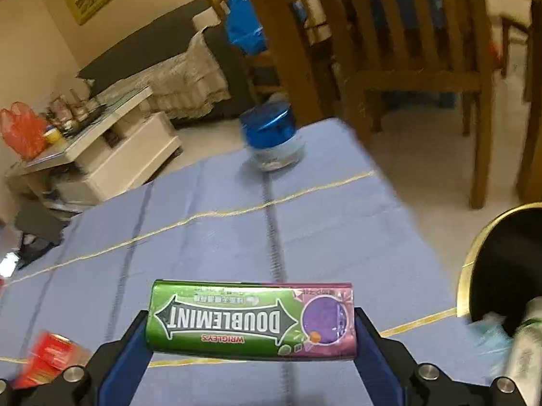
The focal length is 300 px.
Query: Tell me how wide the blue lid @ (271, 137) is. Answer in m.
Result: Maybe 0.056 meters.
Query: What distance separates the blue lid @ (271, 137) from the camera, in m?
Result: Depth: 0.300 meters.
